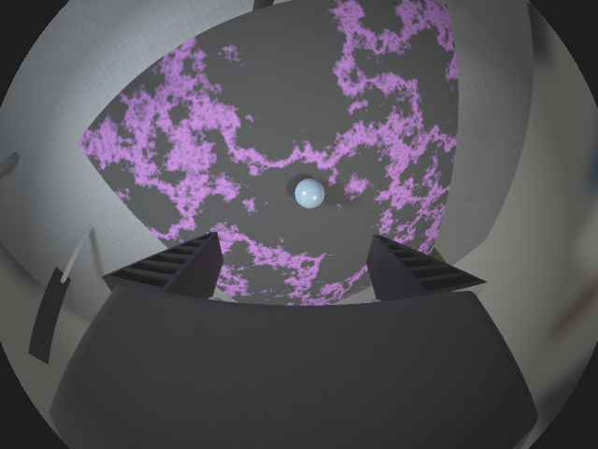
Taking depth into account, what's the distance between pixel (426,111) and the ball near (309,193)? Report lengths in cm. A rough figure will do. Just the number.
33

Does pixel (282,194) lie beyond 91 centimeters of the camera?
no

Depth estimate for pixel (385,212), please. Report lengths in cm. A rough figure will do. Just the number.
51

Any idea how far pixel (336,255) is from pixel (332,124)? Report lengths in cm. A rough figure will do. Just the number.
38

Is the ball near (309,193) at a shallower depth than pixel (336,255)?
yes

